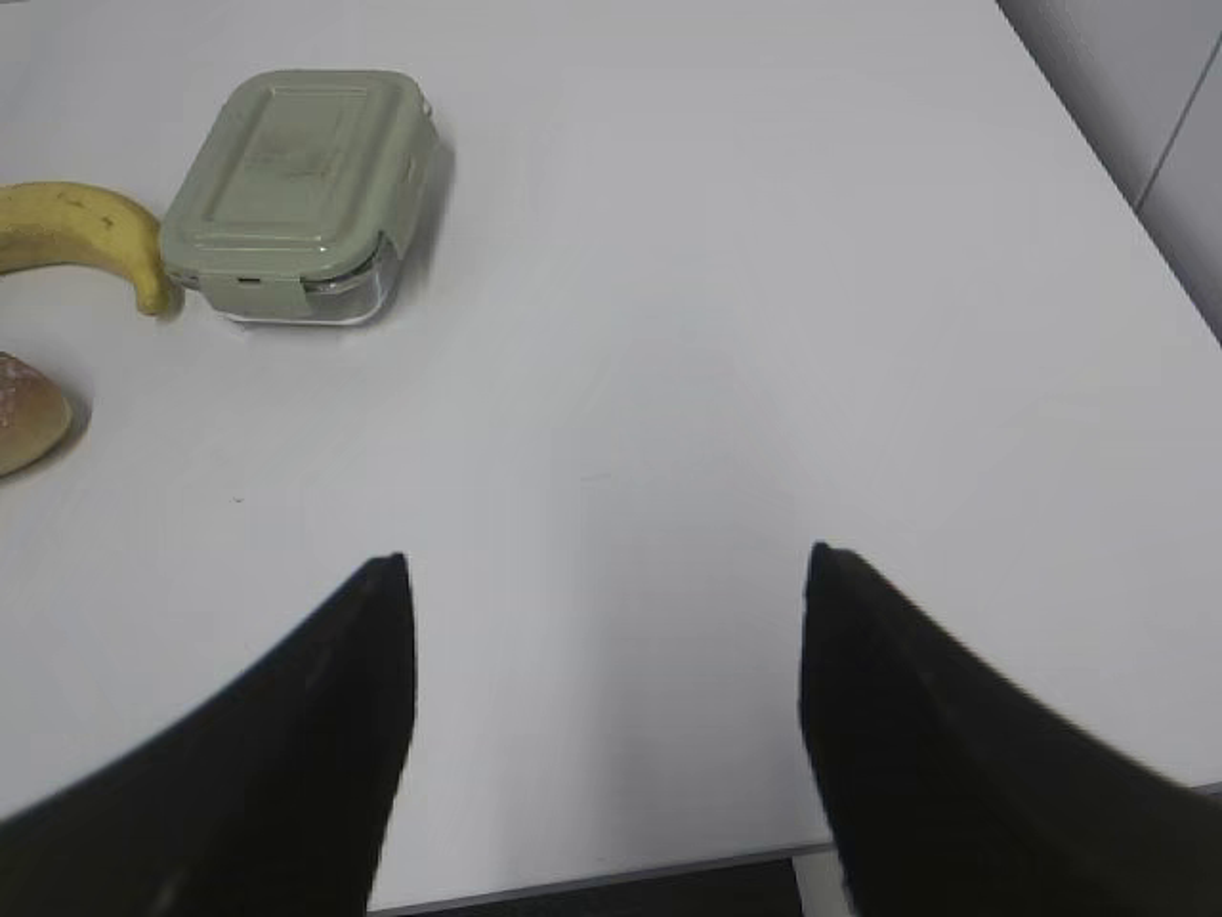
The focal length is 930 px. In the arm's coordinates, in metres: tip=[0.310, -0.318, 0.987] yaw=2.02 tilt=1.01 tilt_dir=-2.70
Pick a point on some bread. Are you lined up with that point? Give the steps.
Bread: at (35, 415)
Where the gripper would land if lowered vertically: (585, 871)
Offset right in the picture ≈ -0.225 m
Offset up in the picture ≈ 0.175 m
Picture right, in the arm's axes = (cos(yaw), sin(yaw)) = (cos(2.02), sin(2.02)) = (-0.434, 0.901)
Picture up, in the arm's axes = (-sin(yaw), cos(yaw)) = (-0.901, -0.434)
Move = offset right × picture right + offset up × picture up = -0.225 × (-0.434, 0.901) + 0.175 × (-0.901, -0.434) = (-0.060, -0.279) m
New position = tip + move = (0.310, -0.318) + (-0.060, -0.279) = (0.250, -0.597) m
Length of the move = √((-0.060)² + (-0.279)²) = 0.285 m
Lined up (within 0.02 m)? 0.285 ≥ 0.02, so no
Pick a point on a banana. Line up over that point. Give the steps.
Banana: at (52, 220)
Where the gripper would land if lowered vertically: (585, 871)
Offset right in the picture ≈ -0.251 m
Offset up in the picture ≈ 0.287 m
Picture right, in the arm's axes = (cos(yaw), sin(yaw)) = (cos(2.02), sin(2.02)) = (-0.434, 0.901)
Picture up, in the arm's axes = (-sin(yaw), cos(yaw)) = (-0.901, -0.434)
Move = offset right × picture right + offset up × picture up = -0.251 × (-0.434, 0.901) + 0.287 × (-0.901, -0.434) = (-0.150, -0.351) m
New position = tip + move = (0.310, -0.318) + (-0.150, -0.351) = (0.160, -0.669) m
Length of the move = √((-0.150)² + (-0.351)²) = 0.382 m
Already lined up (within 0.02 m)? 0.382 ≥ 0.02, so no
